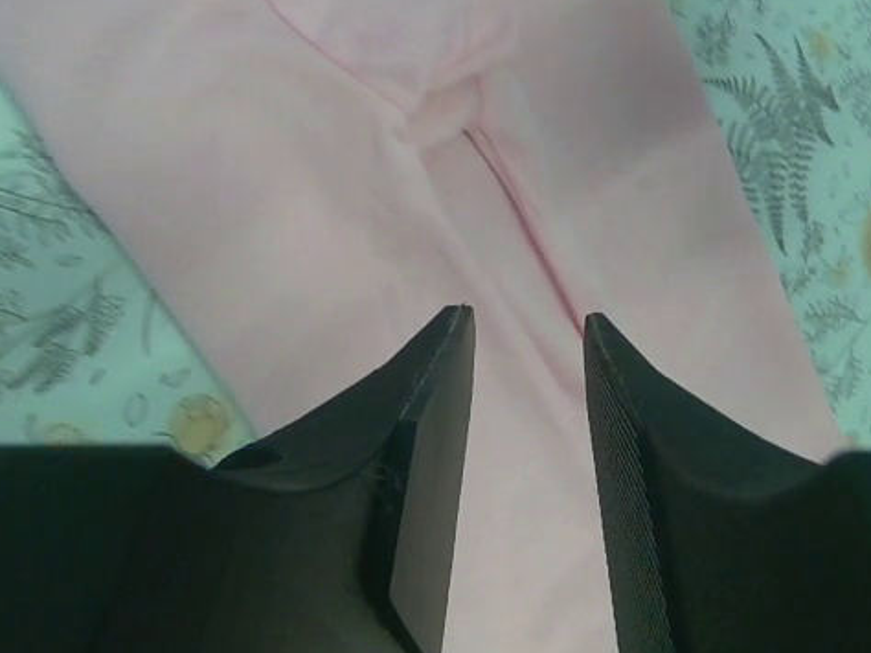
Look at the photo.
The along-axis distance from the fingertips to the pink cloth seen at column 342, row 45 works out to 5.1 inches.
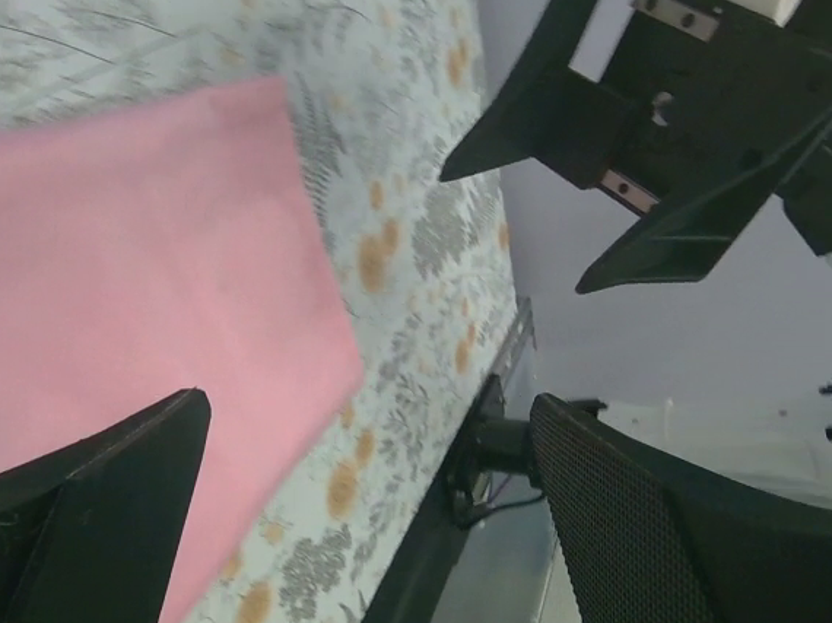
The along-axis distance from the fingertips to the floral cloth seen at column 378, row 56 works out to 14.8 inches.
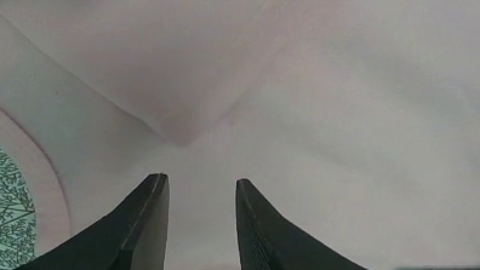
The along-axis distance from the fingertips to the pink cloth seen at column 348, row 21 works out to 1.9 inches.
